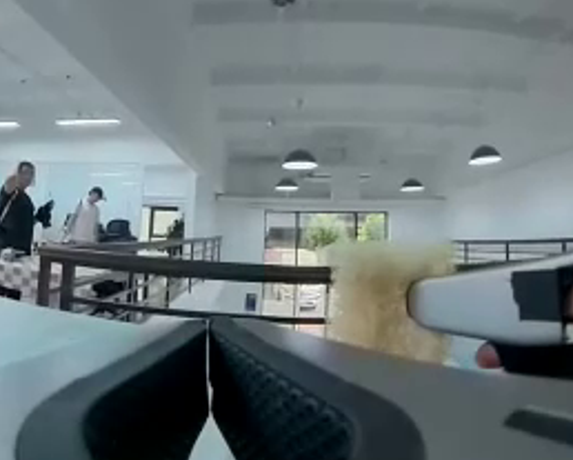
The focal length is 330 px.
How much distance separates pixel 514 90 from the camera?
5058mm

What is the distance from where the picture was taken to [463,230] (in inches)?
236.20

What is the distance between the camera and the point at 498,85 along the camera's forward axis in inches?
197.60

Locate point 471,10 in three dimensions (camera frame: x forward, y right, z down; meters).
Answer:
(3.424, 2.411, -2.509)

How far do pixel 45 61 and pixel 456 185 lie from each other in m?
7.40

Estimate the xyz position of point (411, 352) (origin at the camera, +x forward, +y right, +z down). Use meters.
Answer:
(0.195, 0.073, 0.071)

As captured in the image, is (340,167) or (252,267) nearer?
(252,267)

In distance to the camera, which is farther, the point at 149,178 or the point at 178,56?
the point at 149,178

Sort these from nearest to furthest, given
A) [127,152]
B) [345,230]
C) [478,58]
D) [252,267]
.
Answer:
[252,267] → [478,58] → [127,152] → [345,230]

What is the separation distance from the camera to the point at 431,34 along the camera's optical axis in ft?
12.60

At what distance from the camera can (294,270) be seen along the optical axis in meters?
1.51

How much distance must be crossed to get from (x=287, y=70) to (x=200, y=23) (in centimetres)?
176.4

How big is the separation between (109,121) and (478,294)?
586.9 cm

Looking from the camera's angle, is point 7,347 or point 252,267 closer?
point 7,347

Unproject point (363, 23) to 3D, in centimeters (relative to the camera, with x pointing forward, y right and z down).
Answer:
(352.2, 101.0, -237.5)

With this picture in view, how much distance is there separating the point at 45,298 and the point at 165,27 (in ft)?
8.53

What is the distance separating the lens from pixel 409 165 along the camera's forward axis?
275.85 inches

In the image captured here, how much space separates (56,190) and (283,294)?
545.1 centimetres

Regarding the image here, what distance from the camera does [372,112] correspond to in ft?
19.77

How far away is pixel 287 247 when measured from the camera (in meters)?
6.45

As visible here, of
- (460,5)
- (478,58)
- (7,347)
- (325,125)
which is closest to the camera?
(7,347)

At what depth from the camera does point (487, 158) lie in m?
4.86

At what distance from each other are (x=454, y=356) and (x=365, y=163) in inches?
228.78
